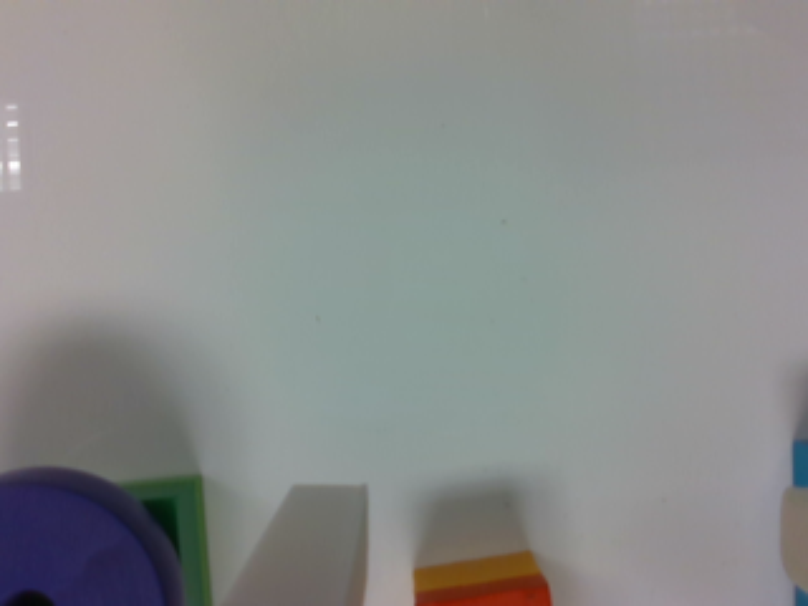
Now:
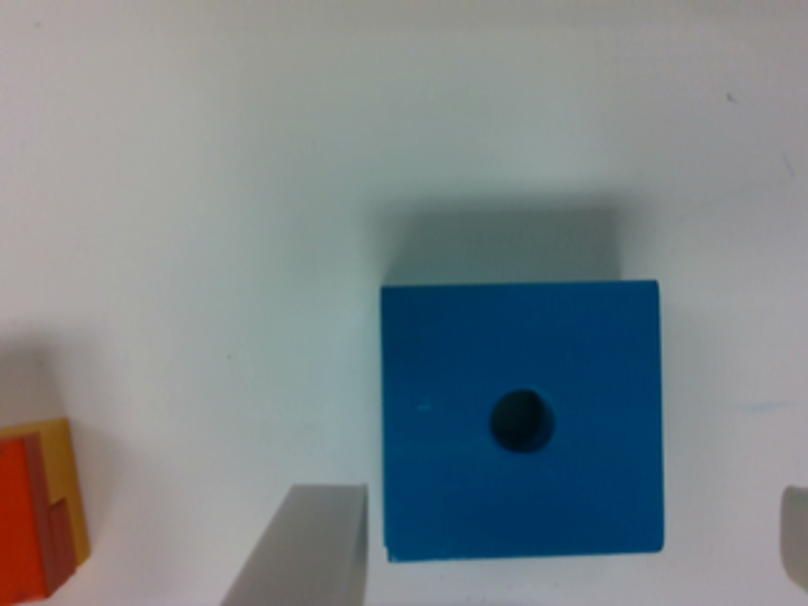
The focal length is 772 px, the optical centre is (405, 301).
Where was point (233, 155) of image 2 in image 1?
[663, 327]
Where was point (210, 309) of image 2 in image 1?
[646, 457]
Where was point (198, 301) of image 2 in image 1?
[635, 451]
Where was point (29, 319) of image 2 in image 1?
[497, 467]
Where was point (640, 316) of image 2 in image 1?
out of view
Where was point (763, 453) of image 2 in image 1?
out of view
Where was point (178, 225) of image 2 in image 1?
[618, 387]
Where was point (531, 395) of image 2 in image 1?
out of view
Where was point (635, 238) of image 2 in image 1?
out of view
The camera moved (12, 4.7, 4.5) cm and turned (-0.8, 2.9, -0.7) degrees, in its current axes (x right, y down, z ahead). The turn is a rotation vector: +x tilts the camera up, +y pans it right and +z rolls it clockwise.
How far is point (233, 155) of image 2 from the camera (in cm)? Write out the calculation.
Same point in image 1: (663, 327)
Lens distortion: small
With the camera's turn undone = (663, 327) rotated by (0.8, -2.9, 0.7) degrees = (620, 319)
Disparity in x = 620 - 233 = 387 px
Pixels from centre = 620 - 405 = 215 px
Depth = (focal length × move right - pixels from centre × move ahead) / disparity = (772 × 12 - 215 × 4.5) / 387 = (9264 - 967.5) / 387 = 8296.5 / 387 = 21.4 cm
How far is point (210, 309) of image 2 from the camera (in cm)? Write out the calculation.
Same point in image 1: (646, 457)
Lens distortion: small
With the camera's turn undone = (646, 457) rotated by (0.8, -2.9, 0.7) degrees = (601, 446)
Disparity in x = 601 - 210 = 391 px
Pixels from centre = 601 - 405 = 196 px
Depth = (focal length × move right - pixels from centre × move ahead) / disparity = (772 × 12 - 196 × 4.5) / 391 = (9264 - 882) / 391 = 8382 / 391 = 21.4 cm
